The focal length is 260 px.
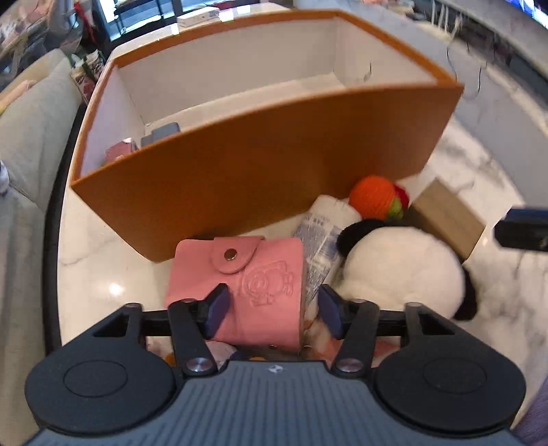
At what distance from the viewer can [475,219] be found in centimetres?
15.6

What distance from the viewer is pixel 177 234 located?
0.19 m

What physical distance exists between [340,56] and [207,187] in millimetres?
292

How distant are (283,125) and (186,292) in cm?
13.4

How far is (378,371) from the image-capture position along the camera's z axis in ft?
0.18

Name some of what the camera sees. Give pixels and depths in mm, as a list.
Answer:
- tan cardboard carton [445, 216]: 159 mm
- white printed paper packet [322, 240]: 185 mm
- open orange cardboard box [260, 151]: 146 mm
- dark grey case [161, 132]: 179 mm

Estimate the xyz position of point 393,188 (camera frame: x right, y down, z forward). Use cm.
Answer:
(9.8, -3.4, 19.4)

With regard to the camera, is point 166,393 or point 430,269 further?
point 430,269

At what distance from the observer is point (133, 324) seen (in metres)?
0.07

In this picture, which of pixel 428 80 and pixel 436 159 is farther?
pixel 436 159

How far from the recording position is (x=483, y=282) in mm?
189

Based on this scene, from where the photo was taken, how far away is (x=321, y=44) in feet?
0.93

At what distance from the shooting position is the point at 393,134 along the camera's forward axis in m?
0.17

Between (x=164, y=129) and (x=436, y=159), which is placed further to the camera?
(x=436, y=159)

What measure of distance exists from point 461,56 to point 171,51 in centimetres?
120.7

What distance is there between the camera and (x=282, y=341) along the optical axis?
14.8 centimetres

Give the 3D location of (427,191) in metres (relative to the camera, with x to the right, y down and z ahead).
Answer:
(0.117, -0.029, 0.169)

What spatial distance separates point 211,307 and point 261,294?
0.195 feet
